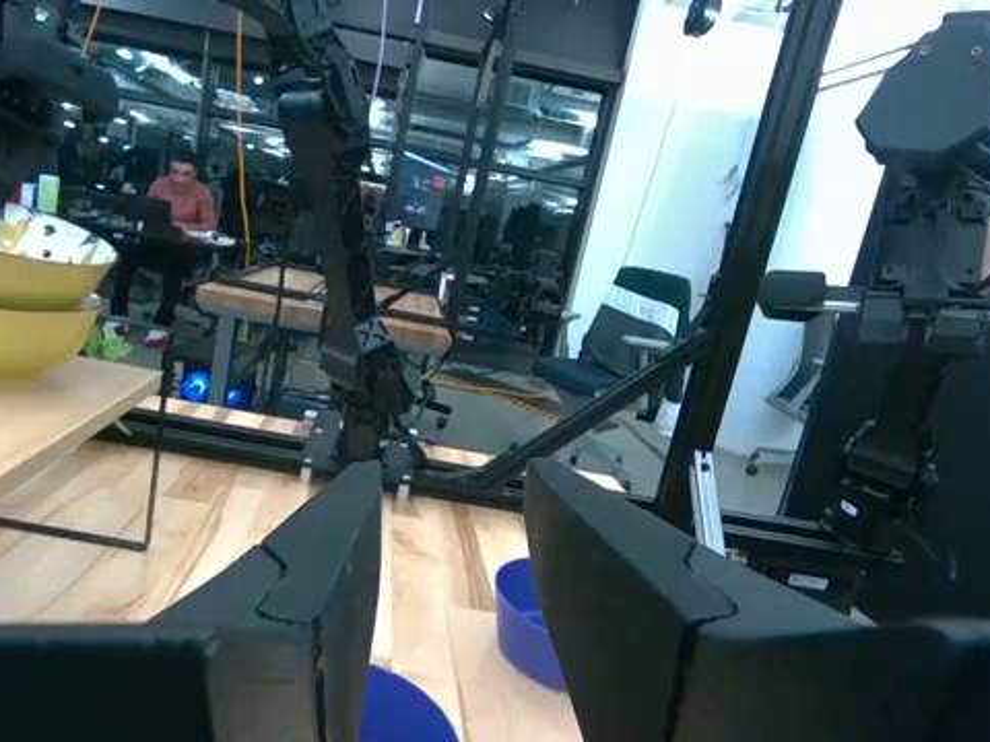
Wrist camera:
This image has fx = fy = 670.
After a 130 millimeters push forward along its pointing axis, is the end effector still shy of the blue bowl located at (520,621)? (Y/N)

Y

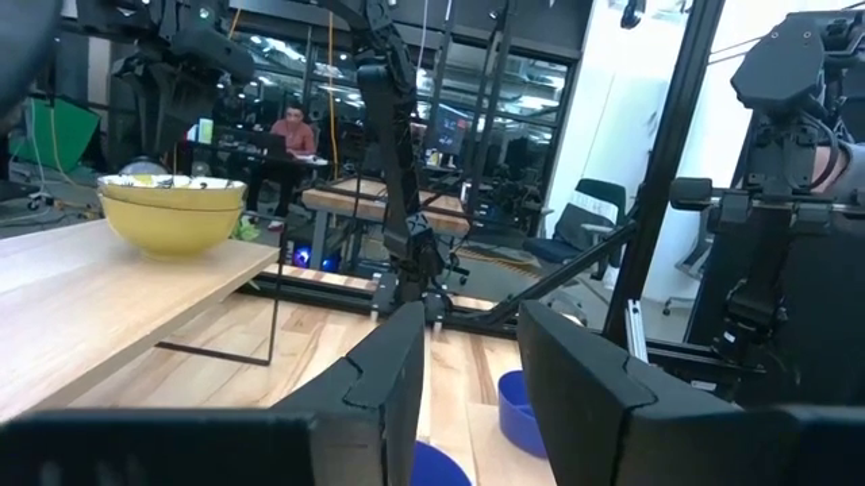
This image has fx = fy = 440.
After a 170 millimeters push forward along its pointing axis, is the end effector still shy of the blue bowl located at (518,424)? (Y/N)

Y

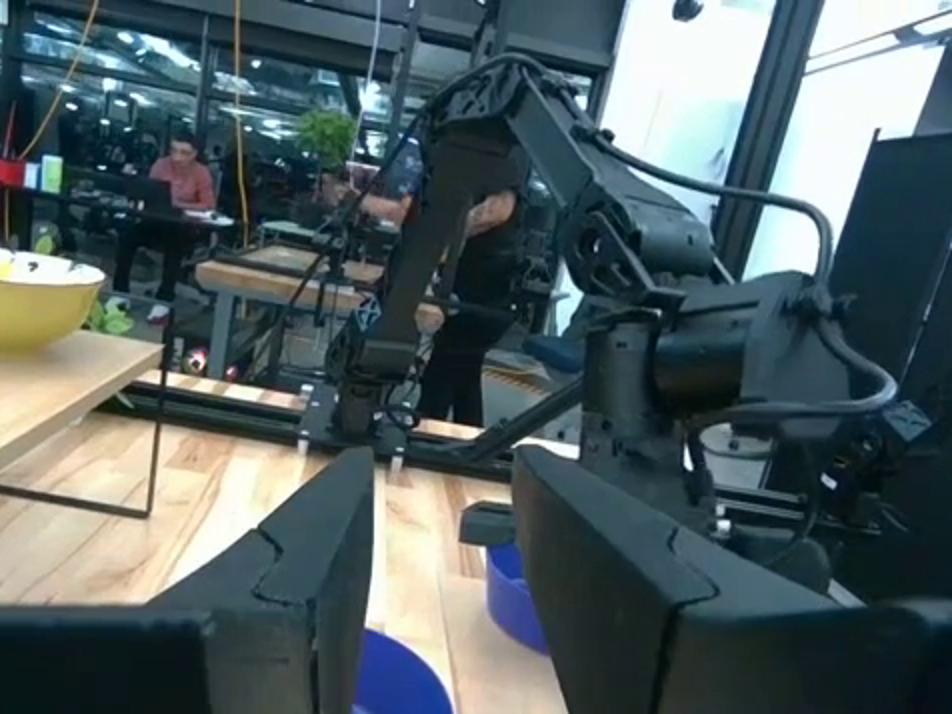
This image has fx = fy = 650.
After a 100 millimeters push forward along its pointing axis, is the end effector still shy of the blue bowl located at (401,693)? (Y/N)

Y

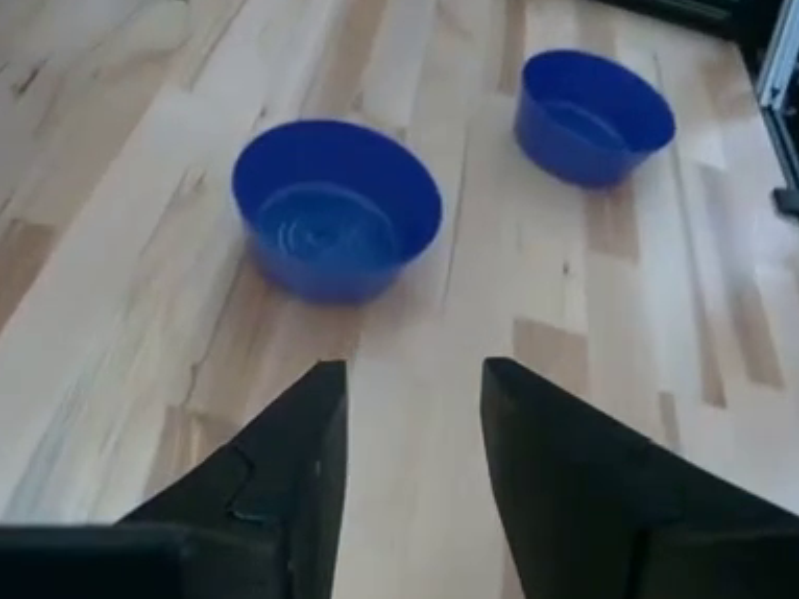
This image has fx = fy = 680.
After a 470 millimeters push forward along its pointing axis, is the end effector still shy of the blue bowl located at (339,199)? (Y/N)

N

